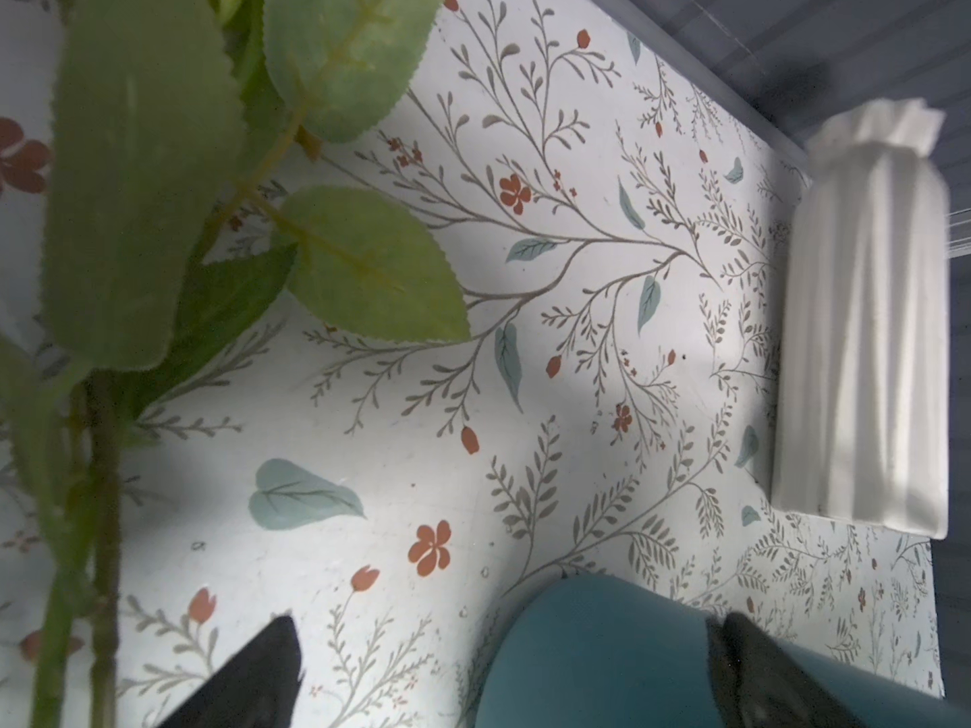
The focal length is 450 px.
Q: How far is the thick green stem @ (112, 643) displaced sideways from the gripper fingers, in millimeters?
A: Left 81 mm.
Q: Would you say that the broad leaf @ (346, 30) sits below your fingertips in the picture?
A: No.
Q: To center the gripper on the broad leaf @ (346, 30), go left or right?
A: Left.
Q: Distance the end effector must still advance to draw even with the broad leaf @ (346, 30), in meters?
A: 0.078 m.
